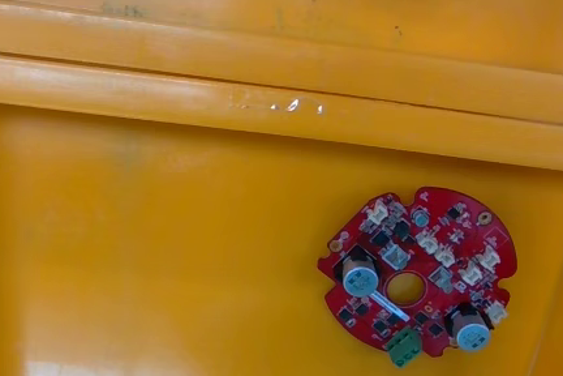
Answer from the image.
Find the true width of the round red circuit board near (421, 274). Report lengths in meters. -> 0.091 metres wide.
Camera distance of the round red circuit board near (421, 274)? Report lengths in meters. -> That's 0.246 metres.
